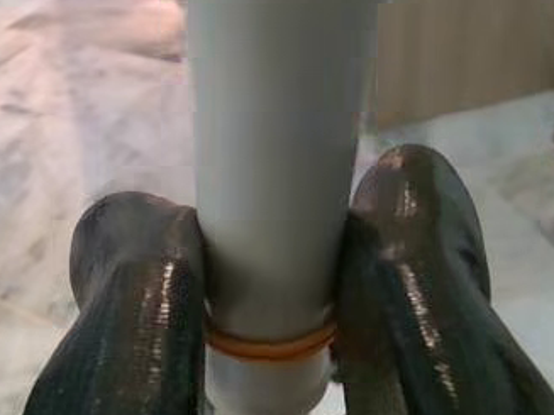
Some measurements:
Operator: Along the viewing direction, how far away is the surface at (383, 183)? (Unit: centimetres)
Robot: Approximately 9.7 centimetres.
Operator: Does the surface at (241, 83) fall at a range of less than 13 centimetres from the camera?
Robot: Yes.
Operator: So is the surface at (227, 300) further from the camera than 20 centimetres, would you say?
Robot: No.
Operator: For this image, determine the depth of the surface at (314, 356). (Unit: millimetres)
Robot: Approximately 101 millimetres.
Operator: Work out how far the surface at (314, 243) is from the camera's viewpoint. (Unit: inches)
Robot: Approximately 3.4 inches.
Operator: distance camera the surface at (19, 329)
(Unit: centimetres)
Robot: Approximately 105.1 centimetres.
